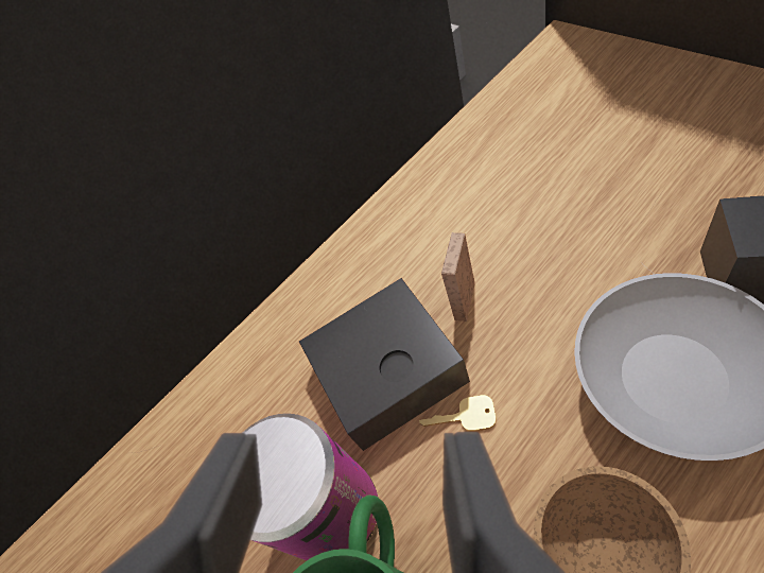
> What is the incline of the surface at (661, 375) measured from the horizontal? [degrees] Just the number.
0
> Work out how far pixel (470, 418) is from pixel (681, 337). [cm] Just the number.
16.9
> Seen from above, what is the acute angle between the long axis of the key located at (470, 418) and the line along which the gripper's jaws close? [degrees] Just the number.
4
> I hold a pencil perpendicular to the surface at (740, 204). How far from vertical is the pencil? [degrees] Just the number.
0
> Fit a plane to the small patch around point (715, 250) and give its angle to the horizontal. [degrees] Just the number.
90
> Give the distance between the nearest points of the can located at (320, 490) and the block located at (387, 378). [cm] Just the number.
1.2
